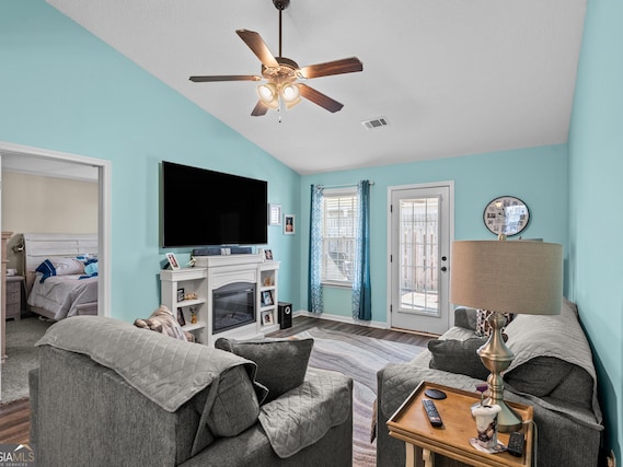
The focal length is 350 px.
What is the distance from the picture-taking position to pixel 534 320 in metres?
2.02

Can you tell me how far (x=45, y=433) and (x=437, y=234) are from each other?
14.3 feet

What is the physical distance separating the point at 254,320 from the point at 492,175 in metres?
3.60

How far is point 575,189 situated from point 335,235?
3.35 metres

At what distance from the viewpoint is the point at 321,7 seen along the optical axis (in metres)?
2.60

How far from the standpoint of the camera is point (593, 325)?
5.80 ft

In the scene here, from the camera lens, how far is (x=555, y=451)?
4.31ft

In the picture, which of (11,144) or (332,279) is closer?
(11,144)

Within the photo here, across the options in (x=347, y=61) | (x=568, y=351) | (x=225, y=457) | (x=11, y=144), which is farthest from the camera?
(x=11, y=144)

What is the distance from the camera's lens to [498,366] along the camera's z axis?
51.4 inches

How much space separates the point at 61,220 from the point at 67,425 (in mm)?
6120

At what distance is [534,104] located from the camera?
11.1 ft

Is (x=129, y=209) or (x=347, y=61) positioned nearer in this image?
(x=347, y=61)

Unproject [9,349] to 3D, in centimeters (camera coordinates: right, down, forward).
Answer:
(-345, 133, 409)

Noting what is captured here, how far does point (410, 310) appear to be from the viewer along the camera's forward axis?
196 inches

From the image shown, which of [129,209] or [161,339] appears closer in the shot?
[161,339]

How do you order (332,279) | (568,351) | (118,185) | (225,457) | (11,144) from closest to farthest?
(225,457) < (568,351) < (11,144) < (118,185) < (332,279)

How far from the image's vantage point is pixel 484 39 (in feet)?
8.78

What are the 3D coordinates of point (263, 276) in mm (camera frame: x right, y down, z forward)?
(-706, 627, 5210)

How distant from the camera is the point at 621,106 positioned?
1.19 metres

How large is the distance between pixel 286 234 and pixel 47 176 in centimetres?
438

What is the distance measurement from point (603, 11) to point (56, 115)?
386 cm

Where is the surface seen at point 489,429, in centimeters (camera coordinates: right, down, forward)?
(60, 66, 118)
